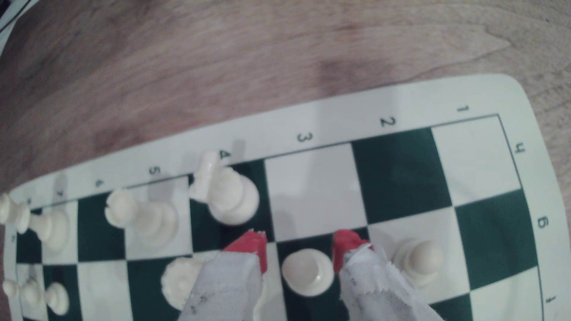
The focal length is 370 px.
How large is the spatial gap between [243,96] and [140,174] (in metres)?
0.064

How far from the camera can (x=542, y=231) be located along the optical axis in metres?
0.126

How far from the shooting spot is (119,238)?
0.155 m

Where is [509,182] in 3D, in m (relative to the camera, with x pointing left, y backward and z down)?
(-0.092, -0.137, 0.006)

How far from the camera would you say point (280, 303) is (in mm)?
136

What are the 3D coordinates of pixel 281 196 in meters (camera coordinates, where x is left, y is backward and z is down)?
(0.008, -0.151, 0.012)

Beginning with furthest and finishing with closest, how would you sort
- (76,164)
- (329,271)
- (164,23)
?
1. (164,23)
2. (76,164)
3. (329,271)

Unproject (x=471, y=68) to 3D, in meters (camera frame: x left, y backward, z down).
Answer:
(-0.086, -0.160, -0.050)

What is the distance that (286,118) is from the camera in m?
0.163

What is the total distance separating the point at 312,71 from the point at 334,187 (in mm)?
59

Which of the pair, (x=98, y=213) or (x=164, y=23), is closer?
(x=98, y=213)

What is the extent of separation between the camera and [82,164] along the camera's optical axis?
17.4 cm

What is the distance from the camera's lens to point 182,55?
189mm

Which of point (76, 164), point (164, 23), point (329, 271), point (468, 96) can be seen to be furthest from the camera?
point (164, 23)

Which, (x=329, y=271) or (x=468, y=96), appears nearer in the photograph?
(x=329, y=271)

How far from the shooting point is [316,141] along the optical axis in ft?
0.515

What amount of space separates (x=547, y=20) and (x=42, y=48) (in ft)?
1.336

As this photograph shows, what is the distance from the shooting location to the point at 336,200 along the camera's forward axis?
0.147 meters

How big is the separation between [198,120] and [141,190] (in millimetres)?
44

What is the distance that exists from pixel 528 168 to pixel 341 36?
0.376ft

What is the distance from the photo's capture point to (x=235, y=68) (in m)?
0.179

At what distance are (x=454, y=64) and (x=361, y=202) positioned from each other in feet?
0.281

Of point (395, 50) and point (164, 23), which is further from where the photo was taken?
point (164, 23)
